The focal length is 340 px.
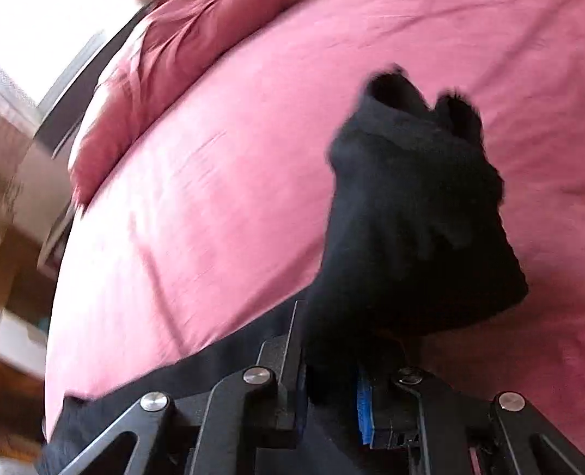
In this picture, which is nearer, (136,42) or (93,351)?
(93,351)

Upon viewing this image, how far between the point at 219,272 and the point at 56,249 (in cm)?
176.1

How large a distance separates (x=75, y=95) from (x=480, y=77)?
1832 mm

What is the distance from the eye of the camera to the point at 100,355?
1.453ft

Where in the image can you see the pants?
(414, 223)

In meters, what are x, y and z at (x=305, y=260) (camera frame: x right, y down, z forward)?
(0.012, 0.020, 0.299)

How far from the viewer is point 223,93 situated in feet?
2.334

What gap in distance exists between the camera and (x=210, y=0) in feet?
3.089

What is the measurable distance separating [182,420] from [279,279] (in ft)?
0.784

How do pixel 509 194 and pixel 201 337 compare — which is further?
pixel 201 337

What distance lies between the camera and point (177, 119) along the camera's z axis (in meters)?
0.816

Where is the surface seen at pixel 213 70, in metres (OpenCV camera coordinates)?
(-0.253, -0.504, 0.914)

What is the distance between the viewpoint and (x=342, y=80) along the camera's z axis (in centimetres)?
43.7

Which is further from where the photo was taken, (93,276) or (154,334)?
(93,276)

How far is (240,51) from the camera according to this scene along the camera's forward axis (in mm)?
868

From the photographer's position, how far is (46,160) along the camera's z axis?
58.15 inches

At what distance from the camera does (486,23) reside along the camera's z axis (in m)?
0.337

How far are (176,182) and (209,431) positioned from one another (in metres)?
0.571
